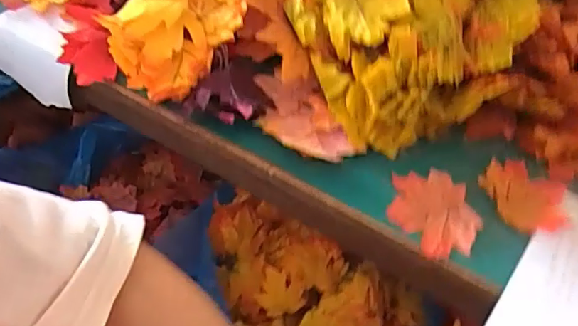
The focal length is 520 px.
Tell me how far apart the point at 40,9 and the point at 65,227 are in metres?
0.493

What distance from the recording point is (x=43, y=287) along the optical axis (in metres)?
0.270

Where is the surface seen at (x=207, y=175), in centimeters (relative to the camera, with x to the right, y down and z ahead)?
(-20.6, 3.1, 131.4)

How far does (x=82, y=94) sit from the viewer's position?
62.2cm

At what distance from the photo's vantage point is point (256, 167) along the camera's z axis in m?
0.531

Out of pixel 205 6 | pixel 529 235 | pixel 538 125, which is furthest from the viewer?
pixel 205 6

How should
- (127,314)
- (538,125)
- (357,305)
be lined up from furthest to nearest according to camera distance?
(357,305) > (538,125) > (127,314)

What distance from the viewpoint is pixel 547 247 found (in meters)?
0.473

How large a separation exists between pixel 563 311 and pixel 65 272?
390 mm

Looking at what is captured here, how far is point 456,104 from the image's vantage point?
1.810ft

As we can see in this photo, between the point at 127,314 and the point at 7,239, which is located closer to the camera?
the point at 7,239

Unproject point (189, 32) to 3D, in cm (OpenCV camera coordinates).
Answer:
(-11.4, -14.9, 59.9)

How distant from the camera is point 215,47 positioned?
1.908 ft

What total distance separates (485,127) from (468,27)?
11.6 cm

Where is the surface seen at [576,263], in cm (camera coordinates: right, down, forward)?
(25.7, 8.9, 46.9)

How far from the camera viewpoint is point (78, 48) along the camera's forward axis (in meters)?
0.586

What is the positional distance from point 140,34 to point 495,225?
41.5 centimetres

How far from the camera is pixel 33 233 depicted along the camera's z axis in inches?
11.14

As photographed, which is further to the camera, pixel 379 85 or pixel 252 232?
pixel 252 232

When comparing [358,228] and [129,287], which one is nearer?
[129,287]

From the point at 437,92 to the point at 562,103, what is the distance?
124 mm

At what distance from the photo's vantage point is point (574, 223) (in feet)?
1.631

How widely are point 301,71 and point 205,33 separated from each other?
0.130 m
